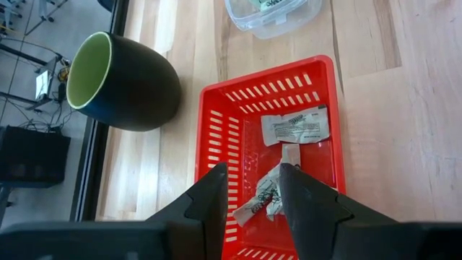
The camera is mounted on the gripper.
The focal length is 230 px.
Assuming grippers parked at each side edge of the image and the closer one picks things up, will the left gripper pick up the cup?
Yes
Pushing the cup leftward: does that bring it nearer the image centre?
No
